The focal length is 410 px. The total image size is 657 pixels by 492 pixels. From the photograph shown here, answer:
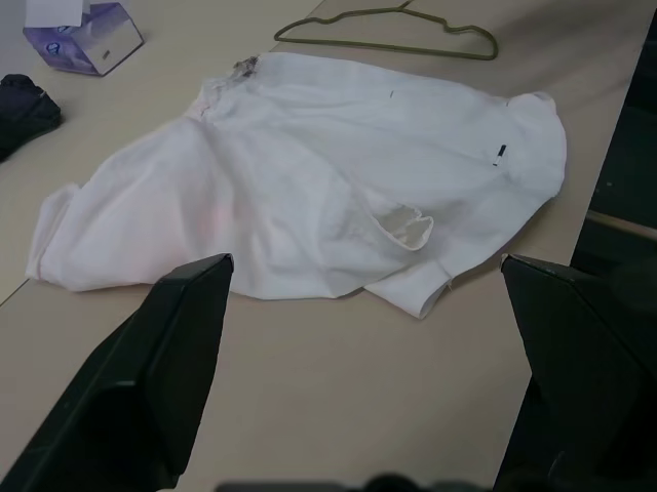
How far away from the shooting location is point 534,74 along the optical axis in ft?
1.20

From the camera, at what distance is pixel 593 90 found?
0.34 metres

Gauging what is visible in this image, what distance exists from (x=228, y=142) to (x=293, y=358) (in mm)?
196

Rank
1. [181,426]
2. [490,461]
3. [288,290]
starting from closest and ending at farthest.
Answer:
[181,426], [490,461], [288,290]

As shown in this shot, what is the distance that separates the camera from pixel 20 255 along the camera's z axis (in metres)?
0.36

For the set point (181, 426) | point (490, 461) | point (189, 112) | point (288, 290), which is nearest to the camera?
point (181, 426)

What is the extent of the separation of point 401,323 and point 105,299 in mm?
223

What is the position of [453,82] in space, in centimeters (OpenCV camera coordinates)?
(11.7, -15.2, 36.7)

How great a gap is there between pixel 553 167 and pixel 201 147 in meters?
0.26

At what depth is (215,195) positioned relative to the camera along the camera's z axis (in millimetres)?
291

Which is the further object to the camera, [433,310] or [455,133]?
[455,133]

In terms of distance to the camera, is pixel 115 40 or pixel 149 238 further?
pixel 115 40

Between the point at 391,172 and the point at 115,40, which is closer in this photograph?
the point at 391,172

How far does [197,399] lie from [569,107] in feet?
1.21

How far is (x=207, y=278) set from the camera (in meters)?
0.09

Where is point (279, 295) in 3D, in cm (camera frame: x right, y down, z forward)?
(-3.0, 3.1, 26.8)

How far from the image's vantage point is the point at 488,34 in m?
0.41

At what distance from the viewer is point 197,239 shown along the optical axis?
0.911ft

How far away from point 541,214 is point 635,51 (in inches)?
8.59

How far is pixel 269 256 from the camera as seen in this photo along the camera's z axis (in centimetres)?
28.2

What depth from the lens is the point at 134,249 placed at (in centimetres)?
28.6

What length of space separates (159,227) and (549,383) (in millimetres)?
260

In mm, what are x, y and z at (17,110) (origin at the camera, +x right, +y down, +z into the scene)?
(-350, -158, 458)
